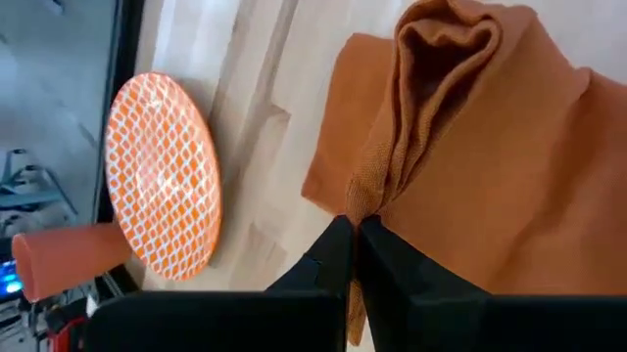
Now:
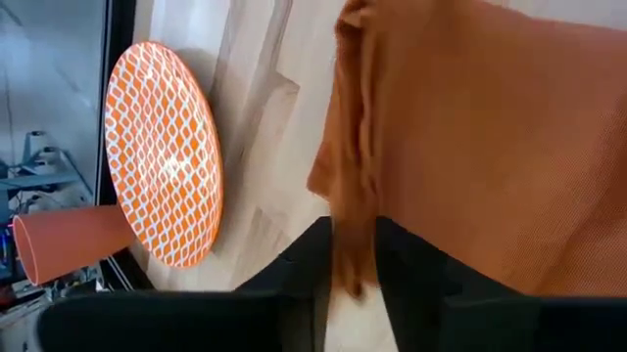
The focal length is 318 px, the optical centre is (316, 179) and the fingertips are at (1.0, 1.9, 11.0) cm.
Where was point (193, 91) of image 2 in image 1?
[194, 117]
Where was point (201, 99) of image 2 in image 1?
[201, 124]
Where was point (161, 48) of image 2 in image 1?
[164, 79]
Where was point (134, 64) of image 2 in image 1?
[137, 91]
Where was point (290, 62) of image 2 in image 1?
[283, 92]
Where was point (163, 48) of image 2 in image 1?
[166, 79]
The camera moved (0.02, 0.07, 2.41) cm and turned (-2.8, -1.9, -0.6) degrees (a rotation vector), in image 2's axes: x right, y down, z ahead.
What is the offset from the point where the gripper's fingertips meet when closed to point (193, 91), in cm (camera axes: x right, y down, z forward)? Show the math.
Match in image 1: (194, 117)
Lens distortion: small
Corrected for the turn = (194, 117) rotated by (2.8, 1.9, 0.6) degrees = (205, 100)
Parallax in x = 205 − 193 = 12 px
Pixels from centre = 205 − 316 = -111 px
Depth = (focal length × move right − pixels from centre × move ahead) / parallax = (318 × 0.02 − (-111) × 2.41) / 12 = (6.36 − (-267.51)) / 12 = 273.87 / 12 = 22.8 cm
Right of the camera = (x − centre x) × depth / focal length = (193 − 316) × 22.8 / 318 = -8.8 cm
Down from the camera = (y − centre y) × depth / focal length = (91 − 179) × 22.8 / 318 = -6.3 cm
Offset = (right, down, depth) − fingertips = (-8.8, -6.3, 22.8) − (1.0, 1.9, 11.0) = (-9.8, -8.2, 11.8) cm
Between the fingers? no
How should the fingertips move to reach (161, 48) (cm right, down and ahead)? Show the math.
Match in image 1: (164, 79)
Lens distortion: small, but the shift is too small to rely on once the turn is undone
Depth ≈ 24.3 cm
Right of the camera ≈ -12.0 cm
Down from the camera ≈ -10.2 cm
Offset = (right, down, depth) − fingertips = (-12.0, -10.2, 24.3) − (1.0, 1.9, 11.0) = (-13.0, -12.1, 13.3) cm
Between the fingers? no
